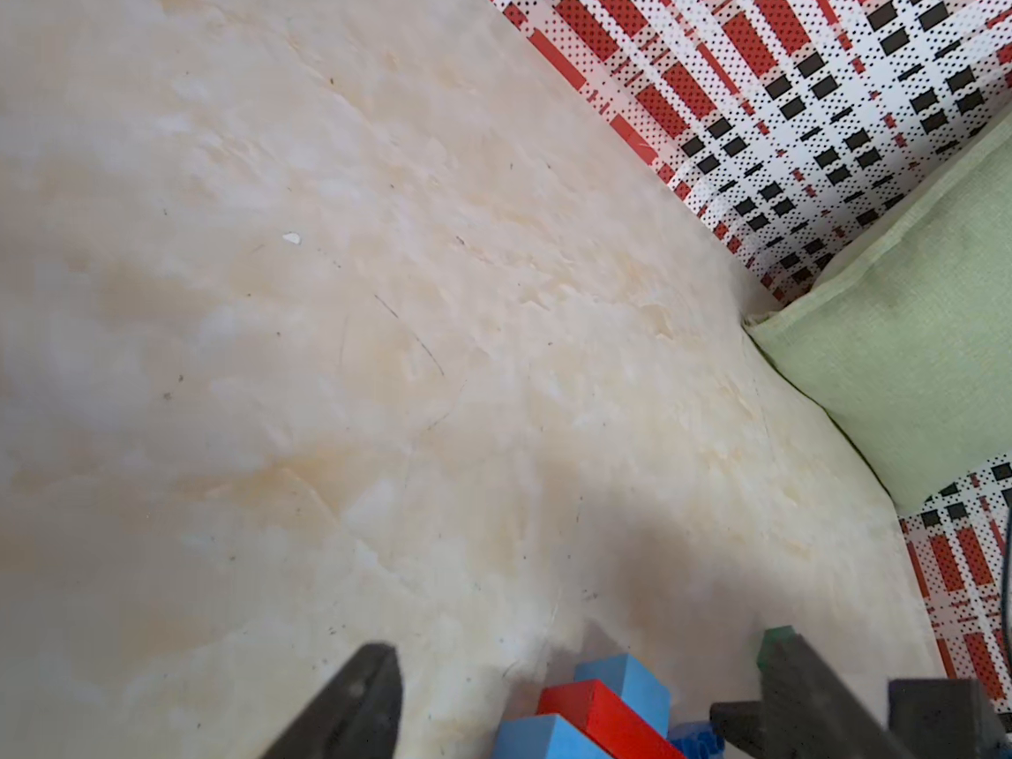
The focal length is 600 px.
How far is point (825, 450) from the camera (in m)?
0.669
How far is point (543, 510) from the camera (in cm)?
29.9
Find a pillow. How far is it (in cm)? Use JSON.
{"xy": [1003, 282], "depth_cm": 56.6}
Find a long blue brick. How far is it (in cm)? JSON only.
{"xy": [544, 753], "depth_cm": 20.9}
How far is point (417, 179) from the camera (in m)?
0.330
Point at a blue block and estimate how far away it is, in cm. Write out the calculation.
Pixel: (620, 672)
Endpoints: (592, 661), (669, 709)
Size in pixels = sqrt((669 - 592)^2 + (709 - 661)^2) = 91 px
Real size ≈ 3.9 cm
Depth = focal length * real size / size in pixels = 600 * 3.9 / 91 = 25.7 cm
